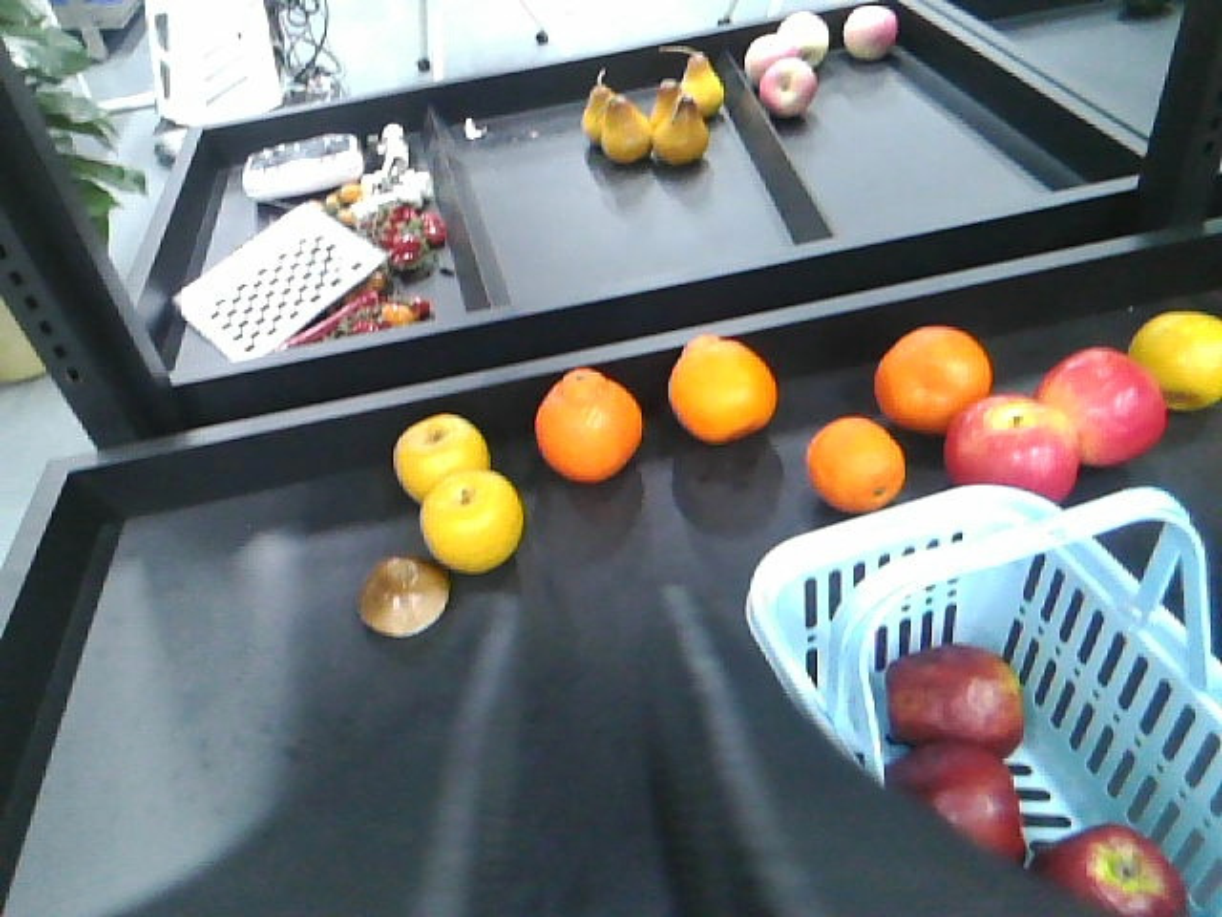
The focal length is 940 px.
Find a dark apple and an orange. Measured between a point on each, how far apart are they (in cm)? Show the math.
Dark apple: pixel (961, 778), depth ≈ 51.5 cm
Orange: pixel (936, 371), depth ≈ 77.6 cm
Offset across the image ≈ 24.7 cm
Depth offset = 77.6 − 51.5 = 26.1 cm
Straight-line distance = √(offset across the image² + depth offset²) = √(24.7² + 26.1²) = 35.9 cm
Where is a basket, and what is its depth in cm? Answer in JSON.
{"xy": [930, 581], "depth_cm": 42.3}
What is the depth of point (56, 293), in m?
0.760
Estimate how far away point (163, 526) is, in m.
0.857
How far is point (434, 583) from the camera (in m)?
0.742
